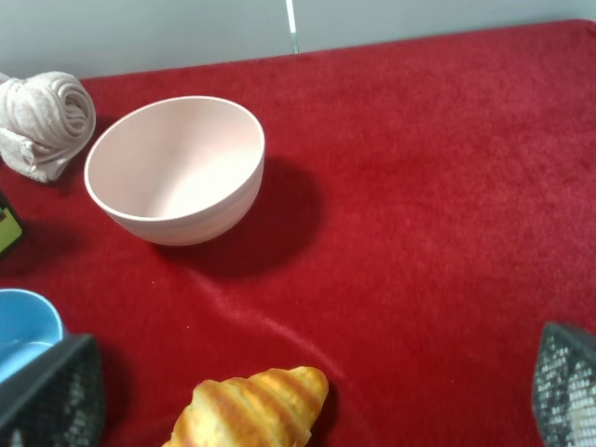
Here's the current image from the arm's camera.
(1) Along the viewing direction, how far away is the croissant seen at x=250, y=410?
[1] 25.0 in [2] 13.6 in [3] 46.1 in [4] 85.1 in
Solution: 2
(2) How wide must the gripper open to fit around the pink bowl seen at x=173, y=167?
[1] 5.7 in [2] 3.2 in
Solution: 1
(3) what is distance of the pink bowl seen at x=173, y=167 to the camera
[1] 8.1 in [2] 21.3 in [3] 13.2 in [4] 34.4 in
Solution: 2
